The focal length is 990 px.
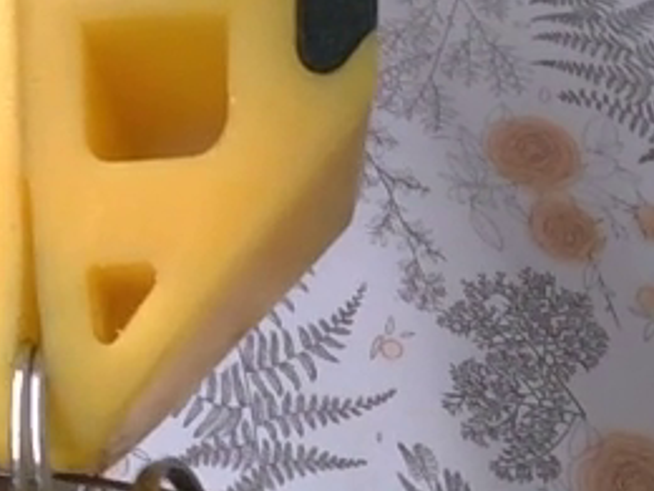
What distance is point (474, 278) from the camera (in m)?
0.36

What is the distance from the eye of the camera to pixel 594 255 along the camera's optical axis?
14.64 inches

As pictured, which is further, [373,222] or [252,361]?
[373,222]

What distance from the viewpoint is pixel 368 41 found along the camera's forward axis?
0.07 m

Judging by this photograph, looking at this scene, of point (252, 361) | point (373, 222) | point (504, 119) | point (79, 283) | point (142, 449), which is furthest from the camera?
point (504, 119)

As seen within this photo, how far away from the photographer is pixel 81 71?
0.227 feet

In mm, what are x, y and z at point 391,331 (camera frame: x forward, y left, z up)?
(342, -22, -29)

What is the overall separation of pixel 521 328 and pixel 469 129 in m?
0.10

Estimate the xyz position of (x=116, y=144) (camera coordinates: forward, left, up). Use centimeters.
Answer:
(7.8, 1.7, 0.8)

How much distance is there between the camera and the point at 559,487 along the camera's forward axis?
31.1 cm

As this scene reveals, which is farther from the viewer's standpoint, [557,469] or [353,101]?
[557,469]

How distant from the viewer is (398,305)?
348 mm

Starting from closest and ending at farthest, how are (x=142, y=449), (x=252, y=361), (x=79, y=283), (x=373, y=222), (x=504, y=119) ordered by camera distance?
(x=79, y=283), (x=142, y=449), (x=252, y=361), (x=373, y=222), (x=504, y=119)

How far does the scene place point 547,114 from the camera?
16.44 inches

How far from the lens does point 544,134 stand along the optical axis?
41.1 centimetres

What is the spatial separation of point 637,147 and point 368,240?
0.426 ft

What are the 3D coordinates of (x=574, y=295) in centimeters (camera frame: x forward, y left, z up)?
(36.0, -9.1, -1.8)

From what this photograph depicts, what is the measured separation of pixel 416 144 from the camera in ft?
1.31

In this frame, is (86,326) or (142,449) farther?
(142,449)

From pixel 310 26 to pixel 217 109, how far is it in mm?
13

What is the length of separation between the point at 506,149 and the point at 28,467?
348 millimetres

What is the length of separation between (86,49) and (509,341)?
289 mm
